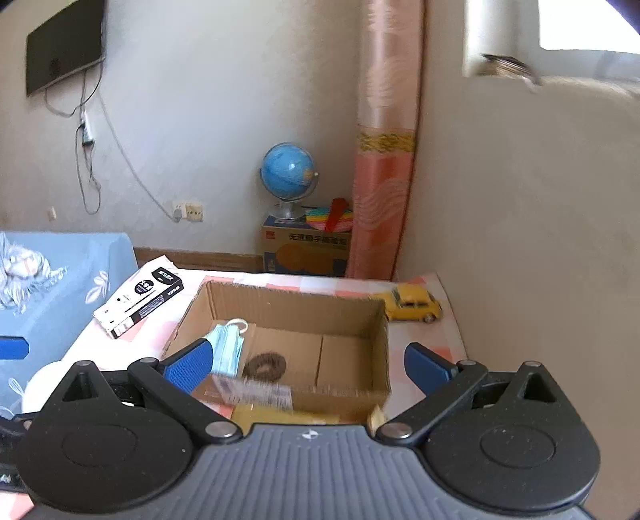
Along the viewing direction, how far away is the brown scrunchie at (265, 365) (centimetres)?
34.5 cm

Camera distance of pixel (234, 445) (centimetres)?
5.1 cm

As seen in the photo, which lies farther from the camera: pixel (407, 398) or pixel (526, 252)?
pixel (407, 398)

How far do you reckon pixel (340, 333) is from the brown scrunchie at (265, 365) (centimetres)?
10.6 cm

